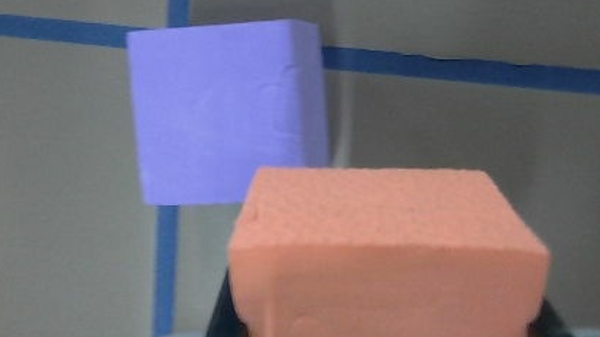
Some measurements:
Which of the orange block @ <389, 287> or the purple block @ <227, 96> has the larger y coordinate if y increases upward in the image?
the purple block
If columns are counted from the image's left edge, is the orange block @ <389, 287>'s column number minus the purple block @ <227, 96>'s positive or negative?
positive
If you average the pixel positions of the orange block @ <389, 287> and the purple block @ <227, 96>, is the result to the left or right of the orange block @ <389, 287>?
left
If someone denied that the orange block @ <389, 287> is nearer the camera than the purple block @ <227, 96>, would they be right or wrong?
wrong
